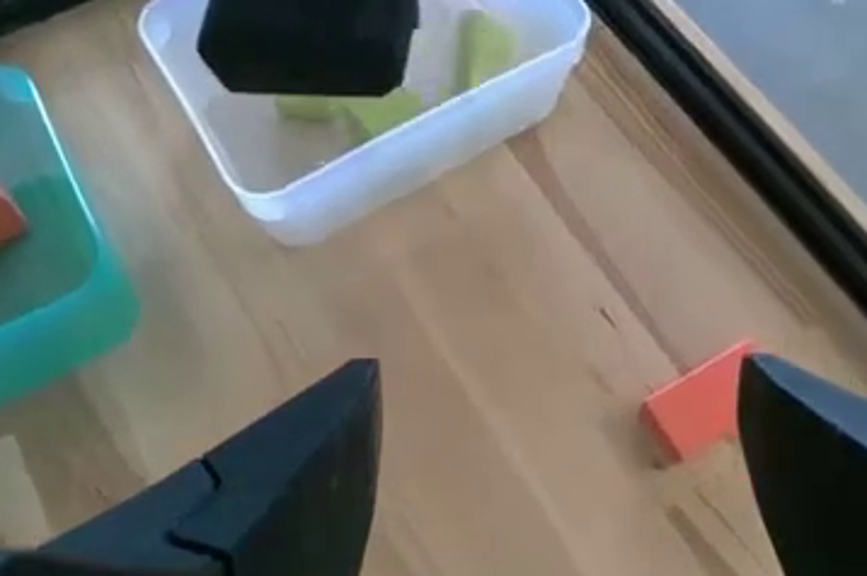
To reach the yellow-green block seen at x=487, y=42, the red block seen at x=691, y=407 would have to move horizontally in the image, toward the left.
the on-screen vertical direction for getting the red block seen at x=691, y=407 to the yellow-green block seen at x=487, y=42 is up
